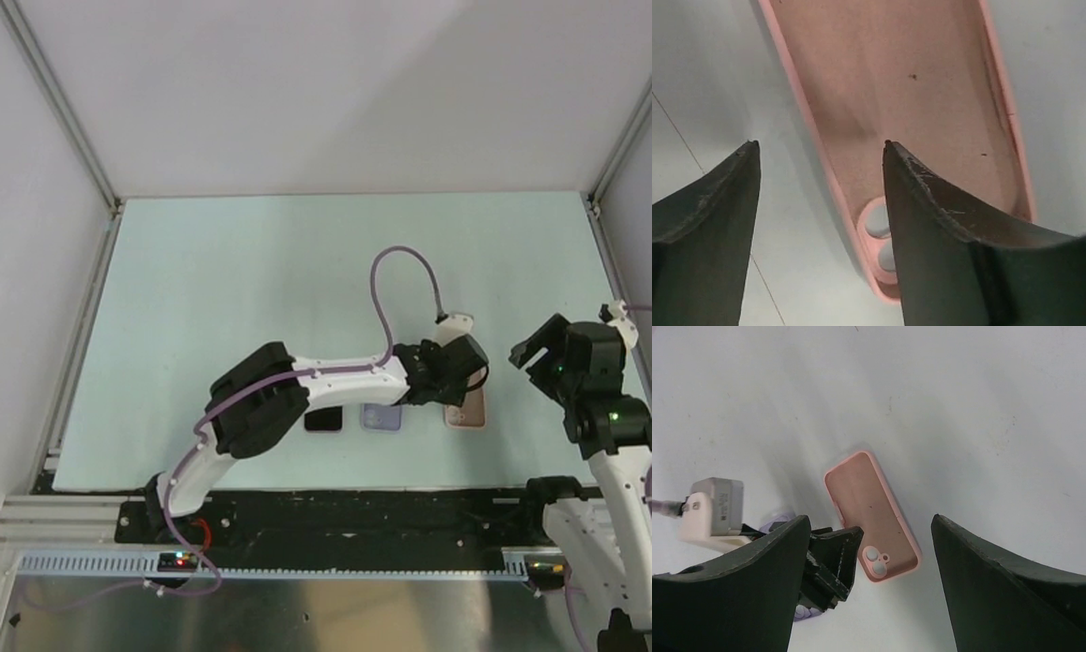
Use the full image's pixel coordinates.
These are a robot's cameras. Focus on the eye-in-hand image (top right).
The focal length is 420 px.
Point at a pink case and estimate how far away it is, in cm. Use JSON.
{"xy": [897, 26], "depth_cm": 15.4}
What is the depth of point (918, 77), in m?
0.160
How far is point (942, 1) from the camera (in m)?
0.155
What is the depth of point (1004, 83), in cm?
16.5
